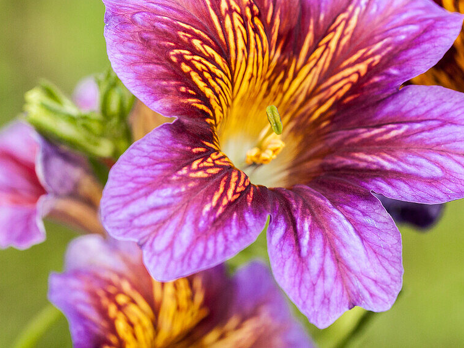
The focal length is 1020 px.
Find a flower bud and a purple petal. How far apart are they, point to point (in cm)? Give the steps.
Flower bud: at (80, 122), depth: about 14.9 cm
Purple petal: at (199, 20), depth: about 13.6 cm
Gap in the image plane: about 2.3 cm
Depth gap = 14.9 - 13.6 = 1.3 cm
Distance = sqrt(gap in the image plane^2 + depth gap^2) = sqrt(2.3^2 + 1.3^2) = 2.6 cm
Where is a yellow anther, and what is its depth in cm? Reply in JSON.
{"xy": [265, 150], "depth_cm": 15.3}
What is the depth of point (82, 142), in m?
0.149
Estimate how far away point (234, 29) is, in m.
0.140
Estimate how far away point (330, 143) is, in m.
0.149
